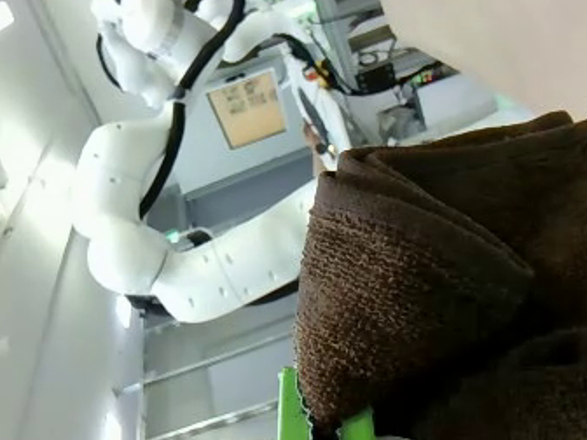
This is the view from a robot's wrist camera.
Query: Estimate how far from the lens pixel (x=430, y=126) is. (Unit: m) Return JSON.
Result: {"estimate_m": 2.47}
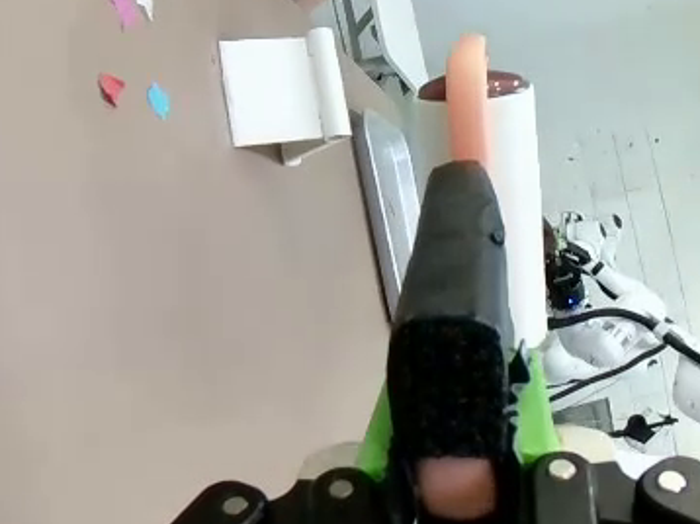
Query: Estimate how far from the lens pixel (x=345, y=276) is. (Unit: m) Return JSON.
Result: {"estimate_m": 0.87}
